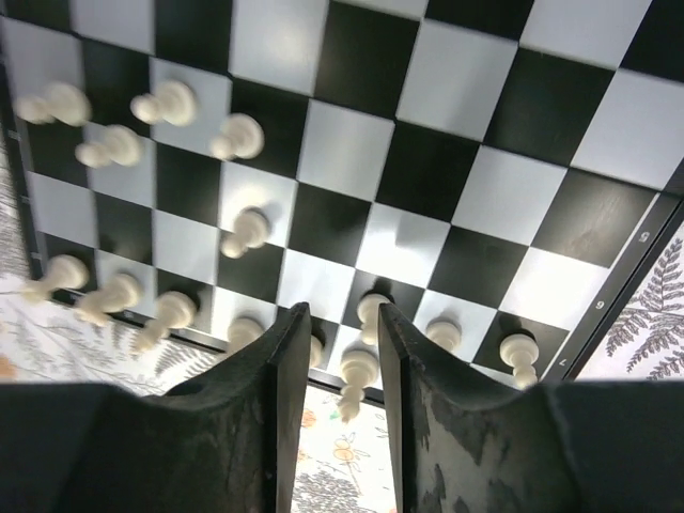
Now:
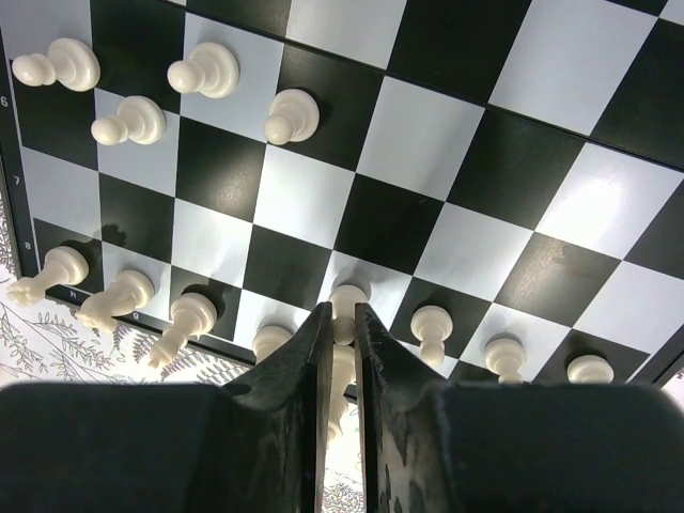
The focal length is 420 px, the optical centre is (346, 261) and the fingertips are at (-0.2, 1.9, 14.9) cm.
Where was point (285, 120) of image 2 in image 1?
[226, 140]
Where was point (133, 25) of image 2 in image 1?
[110, 69]
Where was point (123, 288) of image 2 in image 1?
[113, 287]
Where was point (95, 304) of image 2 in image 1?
[87, 301]
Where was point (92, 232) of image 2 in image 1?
[90, 242]
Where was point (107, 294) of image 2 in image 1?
[98, 292]
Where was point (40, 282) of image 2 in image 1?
[43, 284]
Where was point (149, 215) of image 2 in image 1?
[134, 225]
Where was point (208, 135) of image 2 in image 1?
[179, 156]
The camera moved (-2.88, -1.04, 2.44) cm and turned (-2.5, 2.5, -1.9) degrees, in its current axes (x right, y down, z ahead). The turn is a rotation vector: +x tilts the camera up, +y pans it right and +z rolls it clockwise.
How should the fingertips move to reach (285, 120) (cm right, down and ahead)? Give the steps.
In image 1: (226, 140)
Lens distortion: small
With the camera's turn undone = (226, 140) rotated by (2.5, -2.5, 1.9) degrees = (209, 114)
Parallax in x = 209 − 285 = -76 px
Pixels from centre = 209 − 346 = -137 px
Depth = (focal length × move right − pixels from centre × move ahead) ÷ parallax = (420 × (-2.88) − (-137) × 2.44) ÷ (-76) = (-1209.6 − (-334.28)) ÷ (-76) = -875.32 ÷ (-76) = 11.5 cm
Right of the camera = (x − centre x) × depth ÷ focal length = (285 − 346) × 11.5 ÷ 420 = -1.7 cm
Down from the camera = (y − centre y) × depth ÷ focal length = (120 − 261) × 11.5 ÷ 420 = -3.9 cm
From the fingertips = (right, down, depth) − fingertips = (-1.7, -3.9, 11.5) − (-0.2, 1.9, 14.9) = (-1.5, -5.8, -3.4) cm
Is that point where the fingertips would close? no
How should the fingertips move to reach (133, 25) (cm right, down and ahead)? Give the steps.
In image 1: (110, 69)
Lens distortion: small
With the camera's turn undone = (110, 69) rotated by (2.5, -2.5, 1.9) degrees = (87, 32)
Parallax in x = 87 − 133 = -46 px
Pixels from centre = 87 − 346 = -259 px
Depth = (focal length × move right − pixels from centre × move ahead) ÷ parallax = (420 × (-2.88) − (-259) × 2.44) ÷ (-46) = (-1209.6 − (-631.96)) ÷ (-46) = -577.64 ÷ (-46) = 12.6 cm
Right of the camera ≈ -6.5 cm
Down from the camera ≈ -7.2 cm
From the fingertips = (right, down, depth) − fingertips = (-6.5, -7.2, 12.6) − (-0.2, 1.9, 14.9) = (-6.3, -9.1, -2.3) cm
Is that point where the fingertips would close? no
